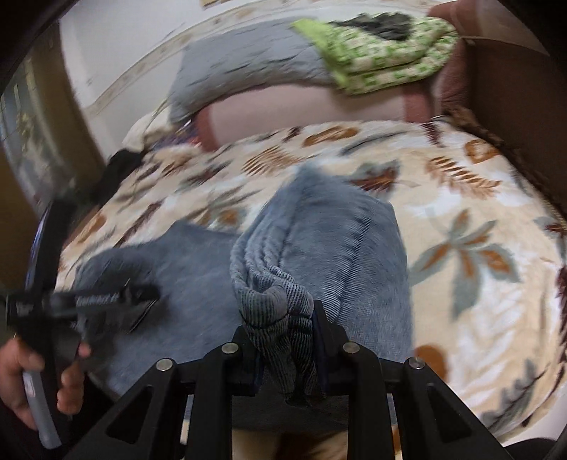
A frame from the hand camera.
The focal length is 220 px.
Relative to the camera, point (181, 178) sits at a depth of 53.2 centimeters.
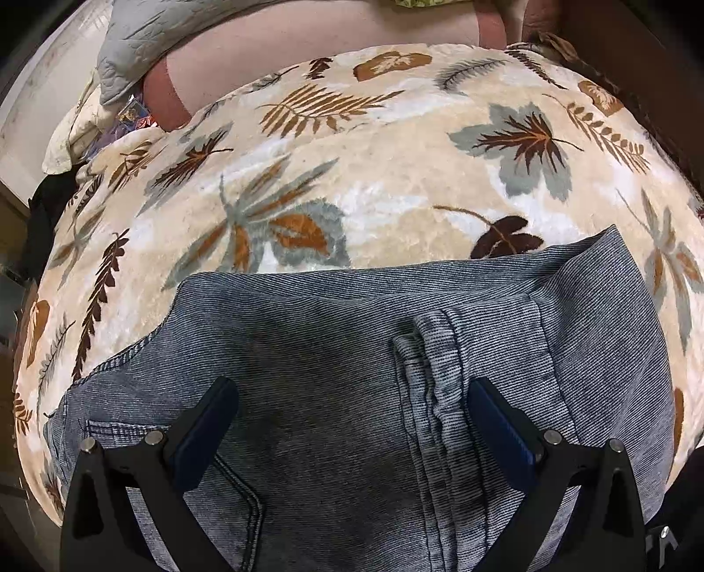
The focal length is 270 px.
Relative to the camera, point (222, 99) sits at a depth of 35.4 centimeters.
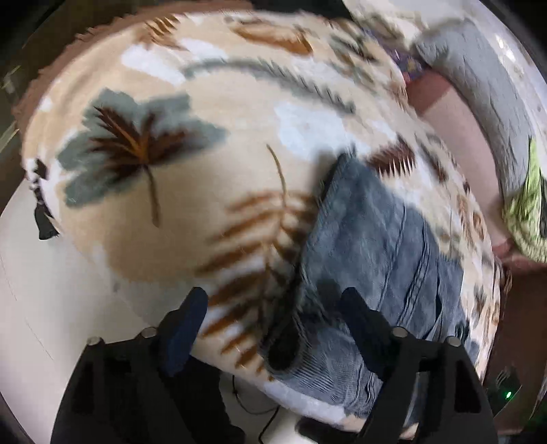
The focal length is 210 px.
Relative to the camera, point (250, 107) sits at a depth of 16.8 centimeters.
